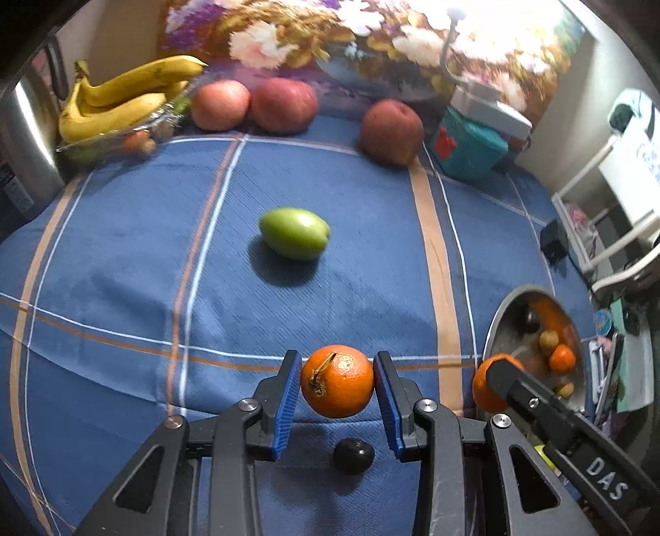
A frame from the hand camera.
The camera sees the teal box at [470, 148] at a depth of 24.1 centimeters.
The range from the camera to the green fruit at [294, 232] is 16.7 centimeters.
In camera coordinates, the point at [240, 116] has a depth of 22.0 centimeters.
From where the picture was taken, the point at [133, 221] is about 16.9 centimeters away.
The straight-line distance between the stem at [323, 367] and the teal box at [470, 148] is 30.2 centimeters.
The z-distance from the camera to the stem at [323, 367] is 10.4 centimeters.
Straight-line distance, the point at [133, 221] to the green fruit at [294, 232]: 15.6 centimeters.
